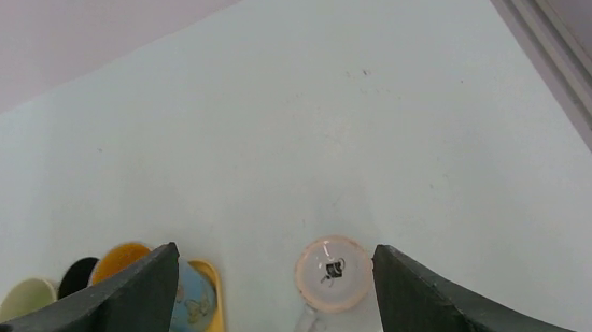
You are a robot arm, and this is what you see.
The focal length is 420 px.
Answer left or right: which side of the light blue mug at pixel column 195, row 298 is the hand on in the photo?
right
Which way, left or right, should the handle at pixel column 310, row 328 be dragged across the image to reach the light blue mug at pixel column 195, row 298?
left
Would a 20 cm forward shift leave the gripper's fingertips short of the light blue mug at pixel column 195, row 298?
no
